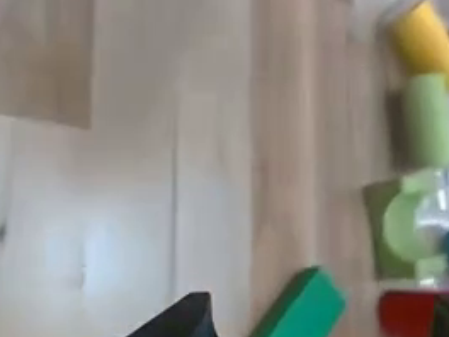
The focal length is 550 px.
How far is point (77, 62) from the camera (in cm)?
24.6
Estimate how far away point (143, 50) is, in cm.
26.7
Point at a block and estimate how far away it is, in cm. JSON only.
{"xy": [301, 315], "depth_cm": 28.7}
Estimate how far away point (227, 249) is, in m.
0.282
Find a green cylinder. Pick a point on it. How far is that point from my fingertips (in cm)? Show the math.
Where the fingertips would meet: at (334, 316), depth ≈ 10.9 cm
Green cylinder: at (427, 106), depth ≈ 35.6 cm
Ahead = object depth - fingertip depth = 35.6 - 10.9 = 24.7 cm
Right of the fingertips ≈ 8.4 cm
Down from the fingertips ≈ -9.3 cm
Straight-line distance = √(ahead² + right² + down²) = √(24.7² + 8.4² + (-9.3)²) = 27.7 cm
